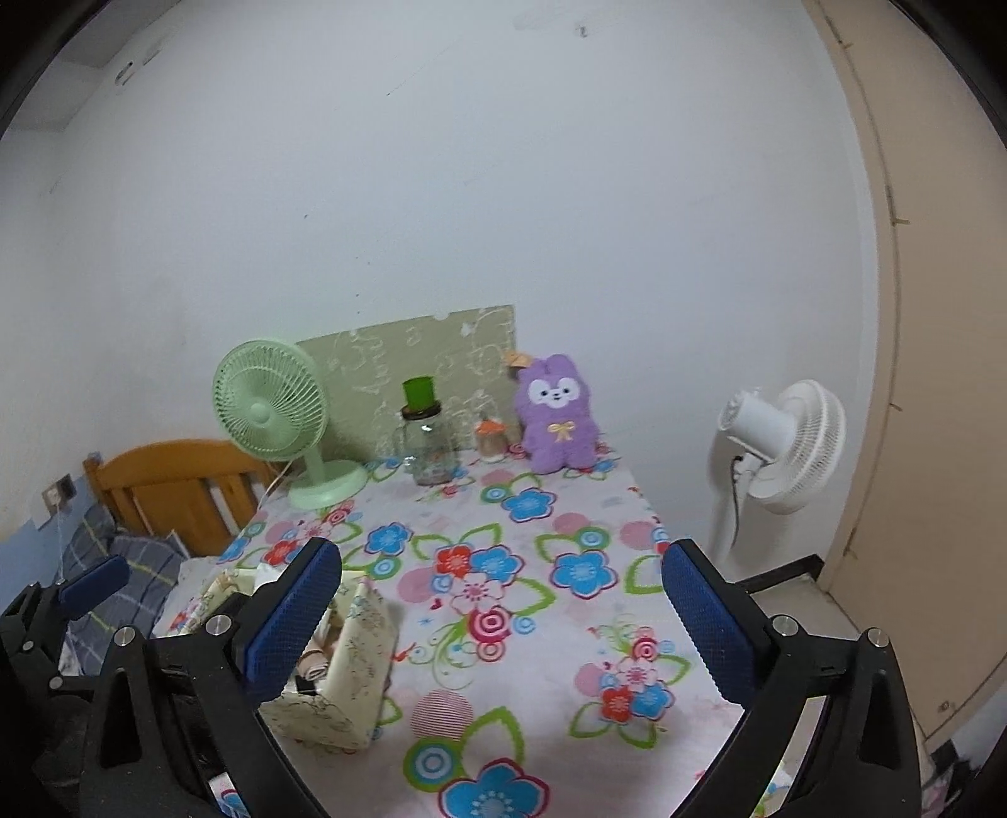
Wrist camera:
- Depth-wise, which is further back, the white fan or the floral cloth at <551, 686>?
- the white fan
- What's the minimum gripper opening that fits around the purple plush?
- 12.5 centimetres
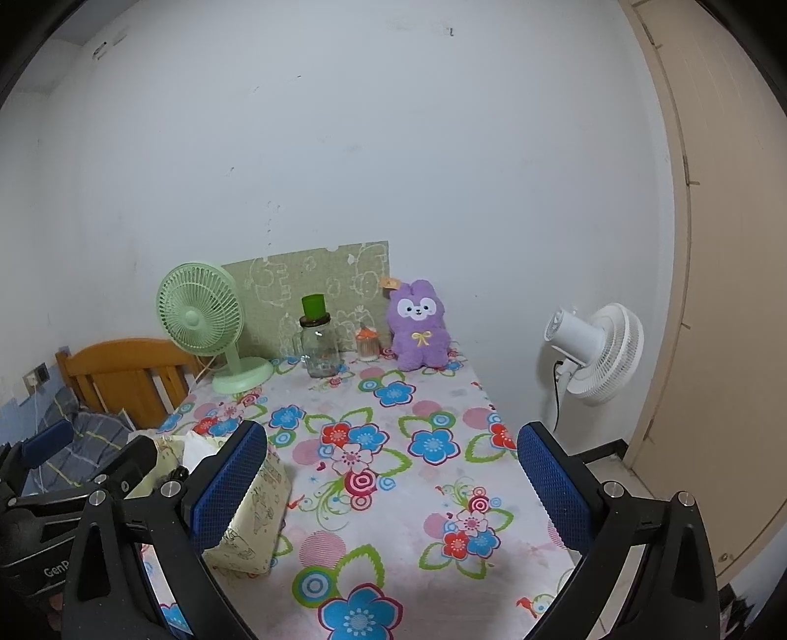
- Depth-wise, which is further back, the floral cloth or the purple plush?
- the purple plush
